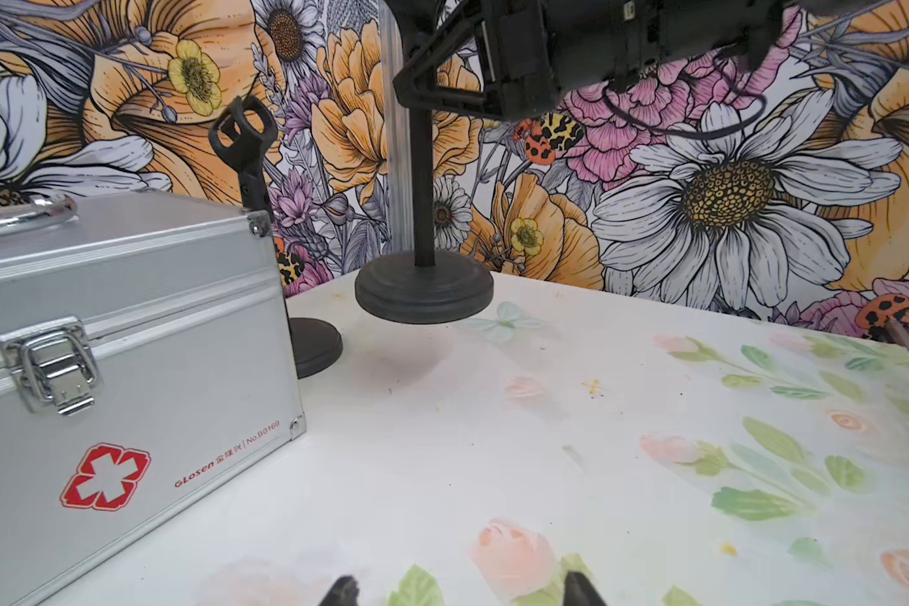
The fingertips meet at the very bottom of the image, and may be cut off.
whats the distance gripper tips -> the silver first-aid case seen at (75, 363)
8.7 inches
